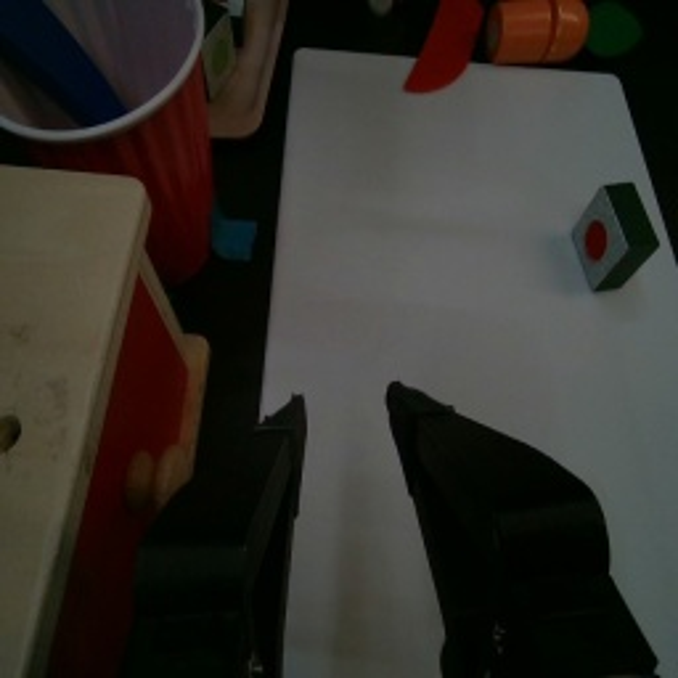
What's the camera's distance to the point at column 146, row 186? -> Estimated at 7.1 inches.
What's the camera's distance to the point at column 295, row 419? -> Estimated at 4.8 inches.
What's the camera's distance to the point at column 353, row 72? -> Estimated at 12.1 inches.
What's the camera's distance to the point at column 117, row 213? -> Estimated at 5.5 inches.
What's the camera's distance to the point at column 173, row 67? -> Estimated at 8.2 inches.
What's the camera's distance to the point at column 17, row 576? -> Estimated at 4.1 inches.
